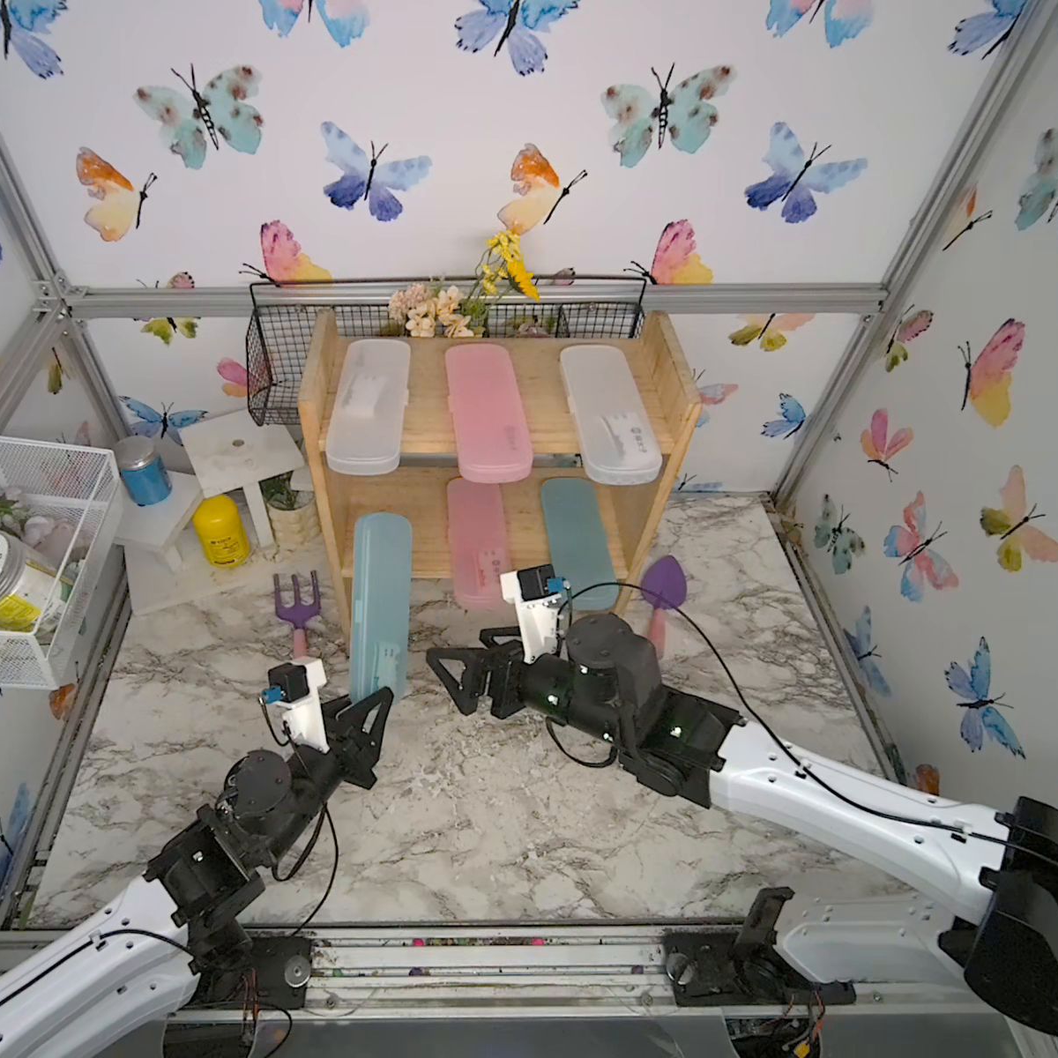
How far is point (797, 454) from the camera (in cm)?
118.5
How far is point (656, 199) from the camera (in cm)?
88.1
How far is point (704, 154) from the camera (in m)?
0.835
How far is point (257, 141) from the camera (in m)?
0.827
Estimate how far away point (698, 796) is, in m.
0.551
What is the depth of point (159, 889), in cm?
56.2
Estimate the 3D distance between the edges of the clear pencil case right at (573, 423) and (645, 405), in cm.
7.8
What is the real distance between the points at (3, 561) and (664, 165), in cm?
89.3
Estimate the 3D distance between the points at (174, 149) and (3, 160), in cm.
20.6
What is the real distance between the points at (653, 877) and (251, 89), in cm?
106.8
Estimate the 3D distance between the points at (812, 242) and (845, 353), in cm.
21.1
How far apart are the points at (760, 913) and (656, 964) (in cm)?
15.5
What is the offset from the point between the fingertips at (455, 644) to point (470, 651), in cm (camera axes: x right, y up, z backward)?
1.1, 0.6, 9.6
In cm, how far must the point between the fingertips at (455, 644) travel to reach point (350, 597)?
12.6
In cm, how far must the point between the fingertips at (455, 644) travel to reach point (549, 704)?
13.7
